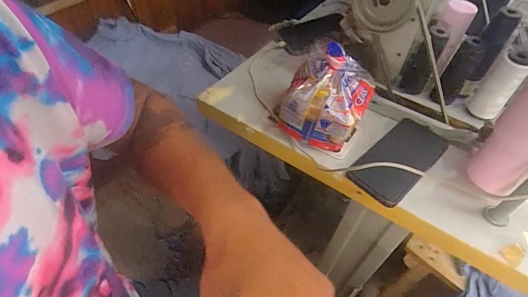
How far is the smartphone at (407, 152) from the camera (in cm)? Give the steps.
Edges: (427, 128), (366, 193)
Physical span parallel to the image plane ~ 13.2 cm
Span in the image = sqrt((427 - 366)**2 + (193 - 128)**2) = 89 px
Focal length ~ 320 px
Depth = focal length * physical span / span in the image = 320 * 13.2 / 89 = 47.5 cm
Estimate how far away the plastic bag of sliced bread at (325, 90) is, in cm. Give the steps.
Edges: (342, 46), (291, 136)
Physical span parallel to the image plane ~ 15.4 cm
Span in the image = sqrt((342 - 291)**2 + (136 - 46)**2) = 103 px
Depth = focal length * physical span / span in the image = 320 * 15.4 / 103 = 47.8 cm
